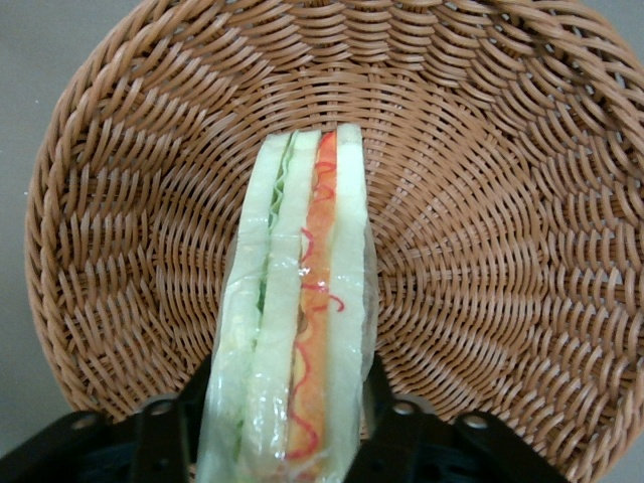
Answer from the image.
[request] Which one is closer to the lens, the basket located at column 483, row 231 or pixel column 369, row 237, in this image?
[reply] pixel column 369, row 237
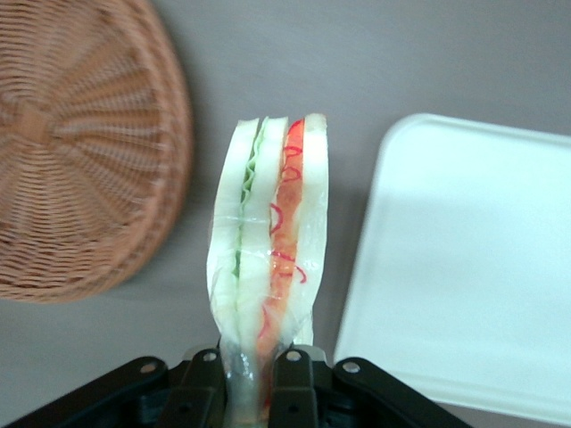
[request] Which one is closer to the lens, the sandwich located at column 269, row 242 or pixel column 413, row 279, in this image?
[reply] the sandwich located at column 269, row 242
